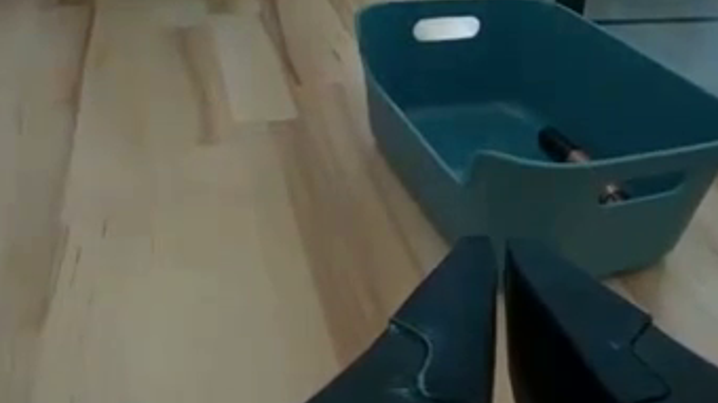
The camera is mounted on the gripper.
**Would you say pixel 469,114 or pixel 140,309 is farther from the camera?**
pixel 469,114

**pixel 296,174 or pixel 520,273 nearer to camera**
pixel 520,273

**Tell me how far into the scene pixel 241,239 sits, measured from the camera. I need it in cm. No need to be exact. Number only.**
34

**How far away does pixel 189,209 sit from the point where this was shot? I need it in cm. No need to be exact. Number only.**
36

